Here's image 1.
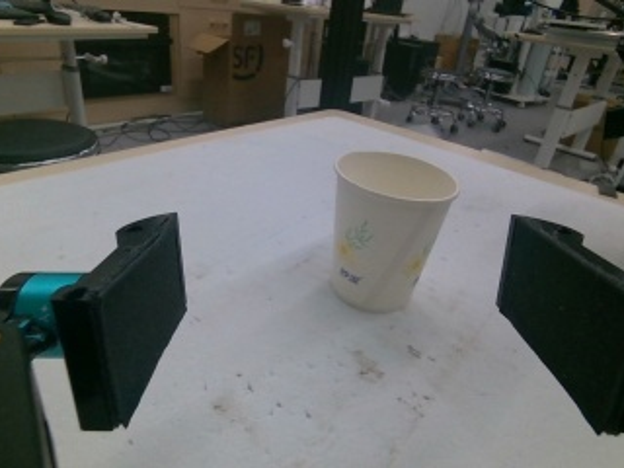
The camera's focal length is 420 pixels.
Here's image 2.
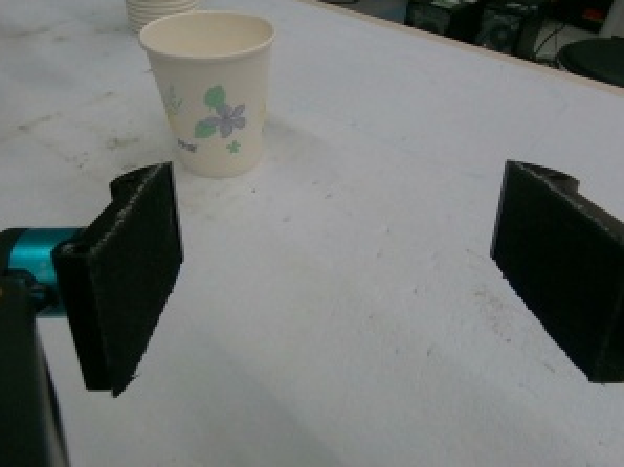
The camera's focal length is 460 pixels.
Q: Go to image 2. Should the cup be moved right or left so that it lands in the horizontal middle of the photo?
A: right
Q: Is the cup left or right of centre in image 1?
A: right
